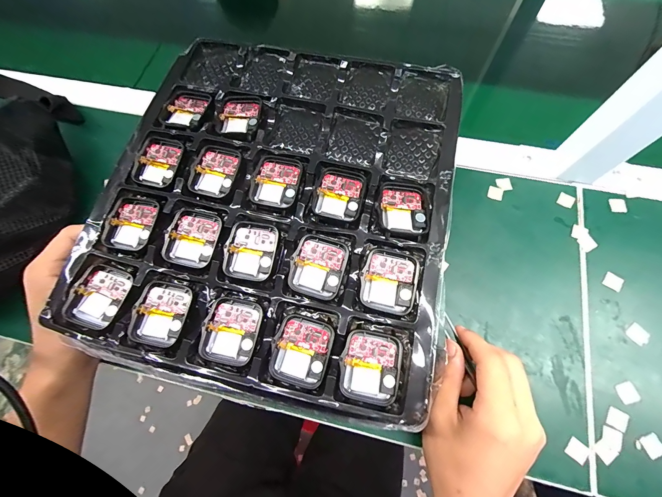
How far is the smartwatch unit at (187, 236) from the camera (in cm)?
22.3
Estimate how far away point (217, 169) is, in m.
0.235
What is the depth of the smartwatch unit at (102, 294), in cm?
21.2
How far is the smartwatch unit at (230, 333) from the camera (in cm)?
20.4
